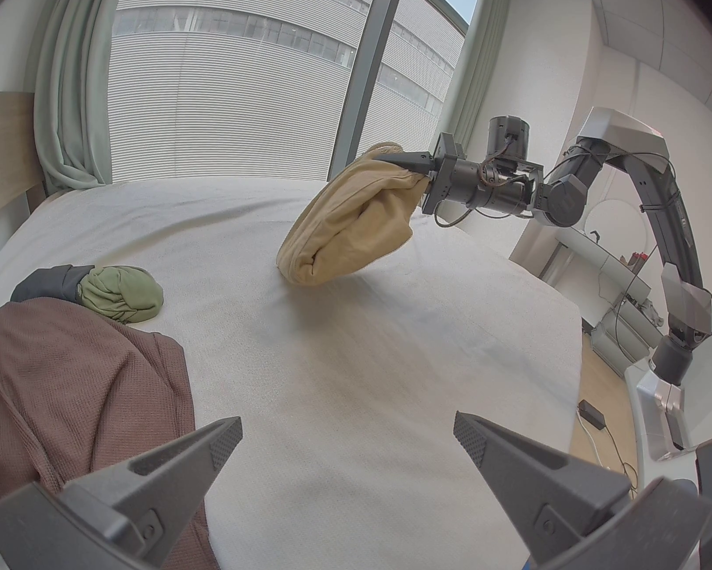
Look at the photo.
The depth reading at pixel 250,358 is twenty-four centimetres.
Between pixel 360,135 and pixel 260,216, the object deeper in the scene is pixel 360,135.
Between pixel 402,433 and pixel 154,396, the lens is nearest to pixel 154,396.
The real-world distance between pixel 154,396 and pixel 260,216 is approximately fifty-three centimetres.
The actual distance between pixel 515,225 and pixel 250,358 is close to two hundred ten centimetres.
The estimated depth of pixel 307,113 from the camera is one hundred fourteen centimetres.
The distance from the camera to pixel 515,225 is one hundred sixty-five centimetres.
